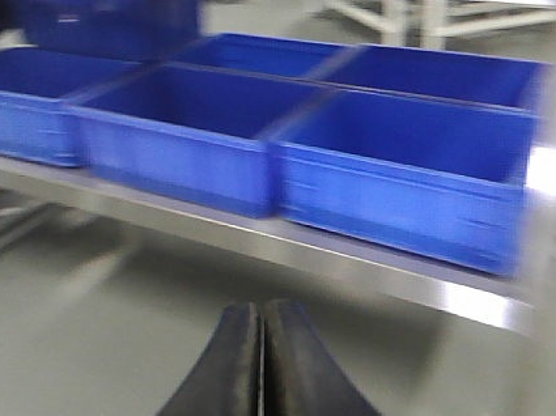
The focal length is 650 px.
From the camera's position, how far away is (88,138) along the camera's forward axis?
4.344ft

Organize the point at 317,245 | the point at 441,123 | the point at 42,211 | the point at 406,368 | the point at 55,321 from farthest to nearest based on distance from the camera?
1. the point at 42,211
2. the point at 55,321
3. the point at 406,368
4. the point at 441,123
5. the point at 317,245

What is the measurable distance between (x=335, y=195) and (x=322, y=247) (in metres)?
0.094

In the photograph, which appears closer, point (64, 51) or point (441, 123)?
point (441, 123)

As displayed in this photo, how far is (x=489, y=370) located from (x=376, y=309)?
29.6 centimetres

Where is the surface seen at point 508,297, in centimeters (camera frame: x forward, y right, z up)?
(97.1, 33.8, -13.2)

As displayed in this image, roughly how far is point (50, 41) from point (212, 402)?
180.6 cm

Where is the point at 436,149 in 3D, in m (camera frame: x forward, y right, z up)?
(1.302, 0.316, 0.116)

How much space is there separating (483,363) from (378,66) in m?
0.733

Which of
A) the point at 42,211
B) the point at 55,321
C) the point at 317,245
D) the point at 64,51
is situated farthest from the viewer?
the point at 42,211

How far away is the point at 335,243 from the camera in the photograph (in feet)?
3.634

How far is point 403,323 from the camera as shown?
152.7 centimetres

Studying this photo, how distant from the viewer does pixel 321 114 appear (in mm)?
1275

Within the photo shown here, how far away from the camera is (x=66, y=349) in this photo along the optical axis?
1.473m

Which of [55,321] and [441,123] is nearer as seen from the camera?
[441,123]

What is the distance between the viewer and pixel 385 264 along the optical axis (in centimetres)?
104.4

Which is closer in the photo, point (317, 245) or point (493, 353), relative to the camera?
point (317, 245)

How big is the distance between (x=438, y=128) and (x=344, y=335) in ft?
1.715

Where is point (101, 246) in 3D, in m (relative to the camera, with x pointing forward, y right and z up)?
(1.860, -0.509, -0.112)

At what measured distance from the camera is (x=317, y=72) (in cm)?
146.6

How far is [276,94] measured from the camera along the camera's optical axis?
142.3cm

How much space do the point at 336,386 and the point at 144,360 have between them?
1.421 metres

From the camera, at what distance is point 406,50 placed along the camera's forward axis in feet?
4.894
